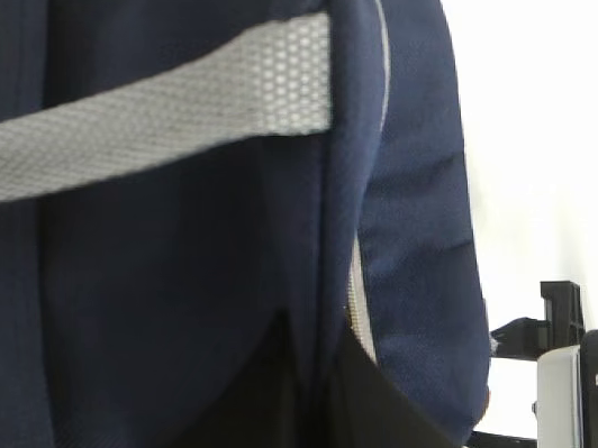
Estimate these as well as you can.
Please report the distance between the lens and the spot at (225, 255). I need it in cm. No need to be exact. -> Approximately 13 cm.
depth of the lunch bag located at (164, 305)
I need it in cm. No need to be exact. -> Roughly 13 cm.
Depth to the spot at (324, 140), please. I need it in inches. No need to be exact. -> Close to 4 in.
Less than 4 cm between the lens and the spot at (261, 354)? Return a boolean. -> false
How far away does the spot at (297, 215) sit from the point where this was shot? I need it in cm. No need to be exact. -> That's 11 cm.
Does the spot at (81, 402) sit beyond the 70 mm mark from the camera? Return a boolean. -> true
